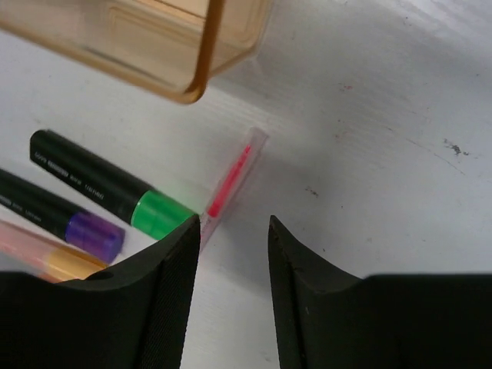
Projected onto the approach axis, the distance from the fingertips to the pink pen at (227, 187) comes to 1.9 cm.
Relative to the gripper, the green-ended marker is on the left.
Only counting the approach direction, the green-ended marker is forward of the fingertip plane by 2.3 cm.
